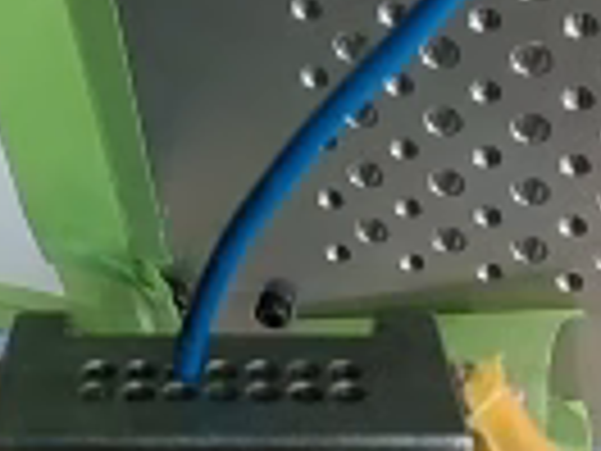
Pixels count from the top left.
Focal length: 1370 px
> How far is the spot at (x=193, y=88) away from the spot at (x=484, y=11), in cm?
about 7.7 cm
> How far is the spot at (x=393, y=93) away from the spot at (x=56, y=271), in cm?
about 13.9 cm
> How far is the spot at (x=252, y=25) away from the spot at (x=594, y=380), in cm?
about 14.0 cm
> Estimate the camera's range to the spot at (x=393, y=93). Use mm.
about 324 mm
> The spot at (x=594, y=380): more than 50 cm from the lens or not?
no
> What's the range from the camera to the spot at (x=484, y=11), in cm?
about 30.6 cm
